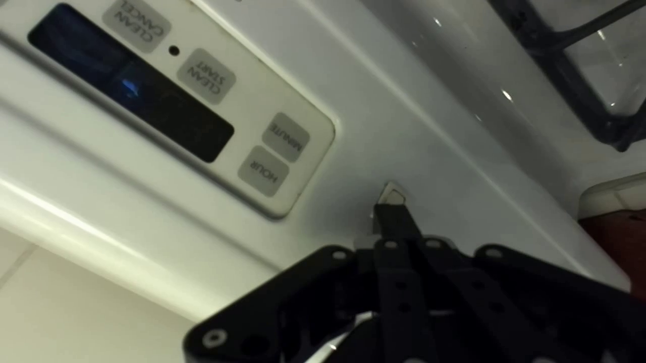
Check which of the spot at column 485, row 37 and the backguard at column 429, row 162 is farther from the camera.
the spot at column 485, row 37

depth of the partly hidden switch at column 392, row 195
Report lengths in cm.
18.2 cm

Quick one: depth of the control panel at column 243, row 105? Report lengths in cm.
15.2 cm

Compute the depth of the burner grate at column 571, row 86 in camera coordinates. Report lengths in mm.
301 mm

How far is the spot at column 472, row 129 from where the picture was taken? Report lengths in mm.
211 mm

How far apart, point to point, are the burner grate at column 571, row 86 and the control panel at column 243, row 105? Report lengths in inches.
11.0 in

